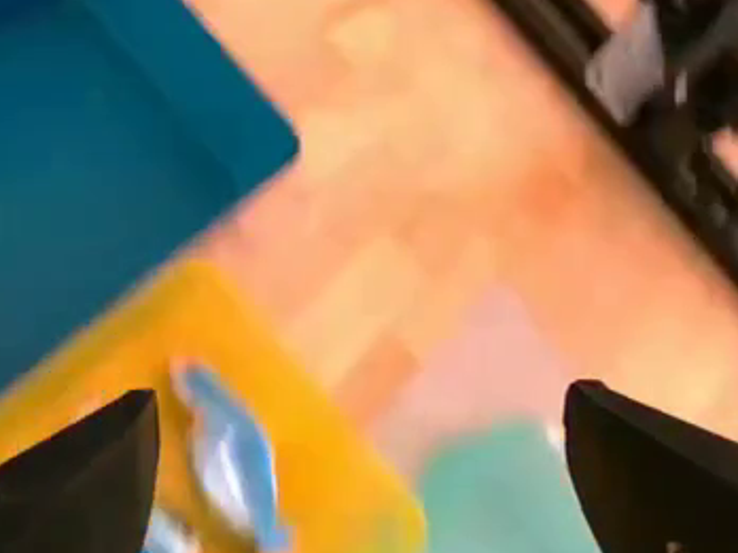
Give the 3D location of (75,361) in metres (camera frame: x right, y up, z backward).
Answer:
(-0.151, -0.044, -0.338)

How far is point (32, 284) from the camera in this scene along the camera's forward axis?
34.8 cm

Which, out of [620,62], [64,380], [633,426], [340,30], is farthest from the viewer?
[620,62]

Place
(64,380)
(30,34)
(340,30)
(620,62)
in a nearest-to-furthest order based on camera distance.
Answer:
(64,380), (30,34), (340,30), (620,62)

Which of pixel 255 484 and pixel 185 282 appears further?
pixel 185 282

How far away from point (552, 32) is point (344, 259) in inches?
11.32

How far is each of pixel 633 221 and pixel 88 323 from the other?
1.450 feet

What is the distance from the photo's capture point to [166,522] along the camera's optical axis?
317 mm

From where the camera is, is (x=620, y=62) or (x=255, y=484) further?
(x=620, y=62)

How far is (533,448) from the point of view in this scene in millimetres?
475

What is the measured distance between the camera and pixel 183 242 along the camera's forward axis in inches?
14.92

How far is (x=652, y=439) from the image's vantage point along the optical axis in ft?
0.289

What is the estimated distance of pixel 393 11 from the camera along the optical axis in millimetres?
527

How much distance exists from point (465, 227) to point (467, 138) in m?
0.073

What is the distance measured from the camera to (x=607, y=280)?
0.554 m

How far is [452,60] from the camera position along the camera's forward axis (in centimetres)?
54.3

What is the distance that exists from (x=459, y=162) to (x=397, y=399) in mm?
186

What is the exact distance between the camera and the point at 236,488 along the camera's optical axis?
34.5 cm

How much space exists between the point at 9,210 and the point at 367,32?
28.6 centimetres

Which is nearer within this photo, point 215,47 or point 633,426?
point 633,426

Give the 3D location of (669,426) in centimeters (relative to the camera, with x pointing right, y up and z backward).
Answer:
(3.8, -1.9, -9.1)

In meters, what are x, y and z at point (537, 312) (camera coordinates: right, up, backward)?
(0.120, -0.026, -0.511)

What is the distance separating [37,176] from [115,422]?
1.064 ft
